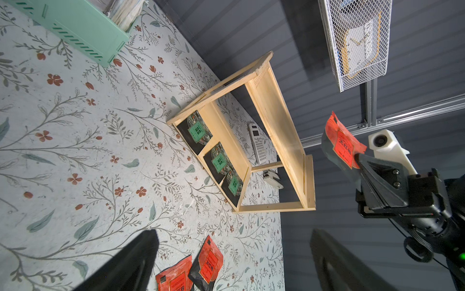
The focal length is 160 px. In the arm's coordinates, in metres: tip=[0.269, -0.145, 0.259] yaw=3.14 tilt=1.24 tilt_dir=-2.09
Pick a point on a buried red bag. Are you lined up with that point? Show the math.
Buried red bag: pixel (173, 280)
Going straight down, the gripper lands at: (84, 239)
Offset right in the picture ~ 0.153 m
Offset up in the picture ~ -0.062 m
Picture right, in the arm's axes = (cos(yaw), sin(yaw)) = (cos(3.14), sin(3.14)) = (-1.000, 0.002)
Picture up, in the arm's axes = (-sin(yaw), cos(yaw)) = (-0.002, -1.000)
Move = offset right * picture right + offset up * picture up = 0.153 * (-1.000, 0.002) + (-0.062) * (-0.002, -1.000) = (-0.153, 0.062) m
New position = tip + move = (0.269, -0.145) + (-0.153, 0.062) = (0.116, -0.083) m
Length of the move = sqrt((-0.153)**2 + 0.062**2) = 0.165 m
Lined up (within 0.02 m)? 0.165 >= 0.02, so no
